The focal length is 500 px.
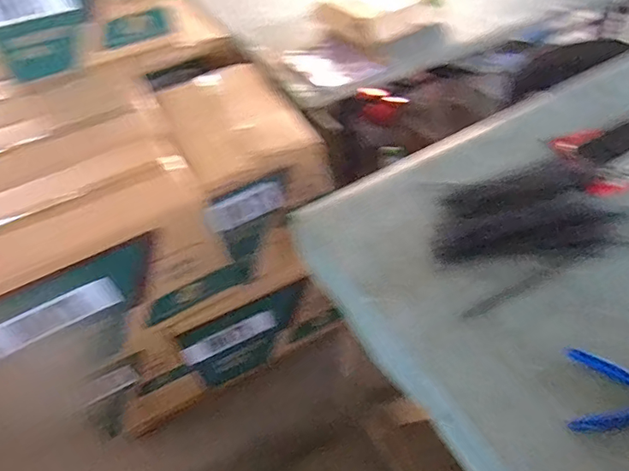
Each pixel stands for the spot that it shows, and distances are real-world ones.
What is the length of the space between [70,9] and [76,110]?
270mm

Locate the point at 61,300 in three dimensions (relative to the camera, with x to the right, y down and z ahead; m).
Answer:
(-0.472, 0.125, 0.997)

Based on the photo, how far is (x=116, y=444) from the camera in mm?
1372

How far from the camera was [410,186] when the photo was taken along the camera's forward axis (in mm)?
697

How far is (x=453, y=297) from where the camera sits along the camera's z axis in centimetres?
56.3

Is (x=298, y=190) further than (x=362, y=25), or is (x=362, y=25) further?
(x=362, y=25)

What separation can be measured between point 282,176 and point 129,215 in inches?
12.01

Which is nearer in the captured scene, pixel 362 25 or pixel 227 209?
pixel 227 209

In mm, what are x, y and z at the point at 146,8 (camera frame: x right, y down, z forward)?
(-447, -617, 1439)

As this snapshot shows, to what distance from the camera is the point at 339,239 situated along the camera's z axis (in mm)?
648

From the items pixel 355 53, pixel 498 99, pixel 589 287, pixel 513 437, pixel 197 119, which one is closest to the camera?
pixel 513 437

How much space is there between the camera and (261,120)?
1.145m

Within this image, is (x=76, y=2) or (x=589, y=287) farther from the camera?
(x=76, y=2)

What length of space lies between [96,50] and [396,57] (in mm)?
873

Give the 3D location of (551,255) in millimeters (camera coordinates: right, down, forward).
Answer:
(292, 24, 578)

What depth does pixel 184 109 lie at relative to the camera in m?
1.231

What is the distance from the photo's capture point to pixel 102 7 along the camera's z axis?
1.407 meters

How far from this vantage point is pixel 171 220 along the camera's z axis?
102.9 cm

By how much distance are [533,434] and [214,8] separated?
1.762m

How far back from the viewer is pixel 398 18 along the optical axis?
123.4cm

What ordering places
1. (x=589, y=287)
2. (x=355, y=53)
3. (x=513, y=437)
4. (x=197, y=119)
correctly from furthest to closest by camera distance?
(x=355, y=53) → (x=197, y=119) → (x=589, y=287) → (x=513, y=437)

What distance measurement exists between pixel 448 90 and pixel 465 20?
311mm

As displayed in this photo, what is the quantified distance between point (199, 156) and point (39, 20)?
2.146 ft
